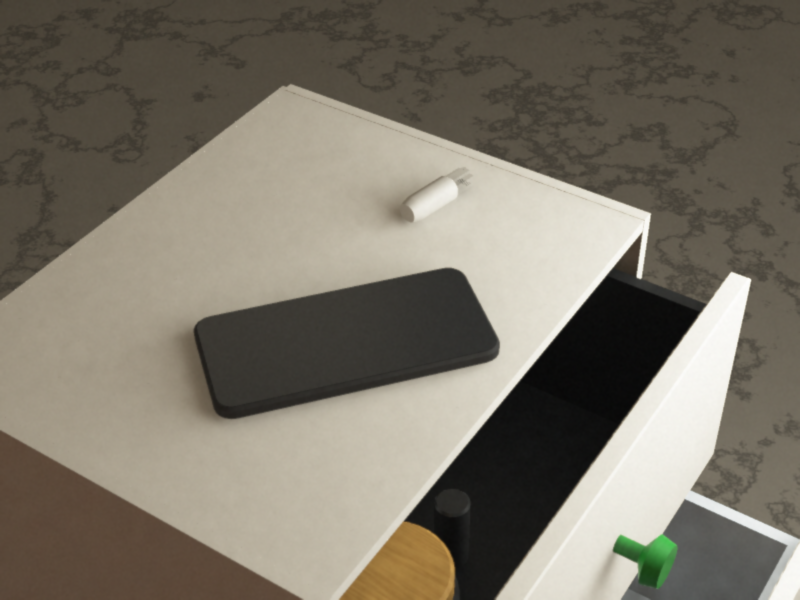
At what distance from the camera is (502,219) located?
75.2 cm

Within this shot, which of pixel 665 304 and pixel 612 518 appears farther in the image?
pixel 665 304

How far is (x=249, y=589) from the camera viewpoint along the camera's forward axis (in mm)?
583

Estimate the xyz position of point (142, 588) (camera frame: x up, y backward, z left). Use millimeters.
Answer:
(-141, -648, 126)

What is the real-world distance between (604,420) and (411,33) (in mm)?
1382

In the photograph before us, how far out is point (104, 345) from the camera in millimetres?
678

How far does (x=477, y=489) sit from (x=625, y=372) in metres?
0.115

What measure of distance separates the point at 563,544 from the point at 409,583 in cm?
8.4

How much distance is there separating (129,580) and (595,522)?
0.229 metres

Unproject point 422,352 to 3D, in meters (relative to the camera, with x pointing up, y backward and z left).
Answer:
(-0.026, -0.660, -0.011)

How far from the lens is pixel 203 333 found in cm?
67.2

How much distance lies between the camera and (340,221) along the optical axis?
0.753 meters

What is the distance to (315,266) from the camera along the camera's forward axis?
0.723 meters

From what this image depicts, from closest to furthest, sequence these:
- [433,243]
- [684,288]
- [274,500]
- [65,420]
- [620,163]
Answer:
[274,500] < [65,420] < [433,243] < [684,288] < [620,163]

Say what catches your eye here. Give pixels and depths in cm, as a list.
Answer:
- plug (436, 195): 74.9 cm
- phone (343, 342): 66.6 cm

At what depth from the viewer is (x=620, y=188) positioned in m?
1.809

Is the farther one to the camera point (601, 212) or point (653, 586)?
point (601, 212)

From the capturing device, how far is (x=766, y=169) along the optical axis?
6.030 ft
